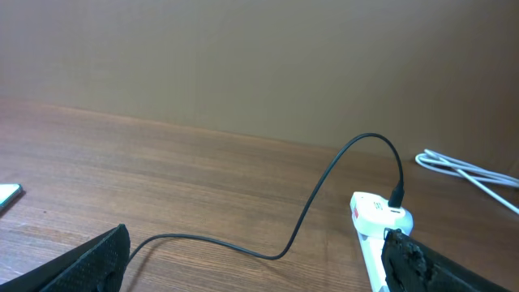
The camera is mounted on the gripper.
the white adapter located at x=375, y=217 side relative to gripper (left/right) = right
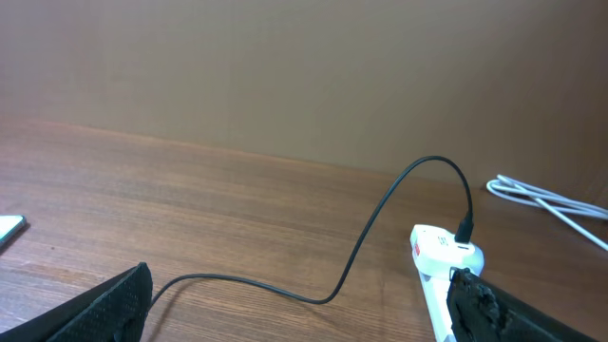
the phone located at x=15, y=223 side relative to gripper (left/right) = left
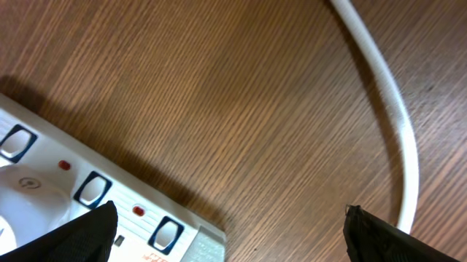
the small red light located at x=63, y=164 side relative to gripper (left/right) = left
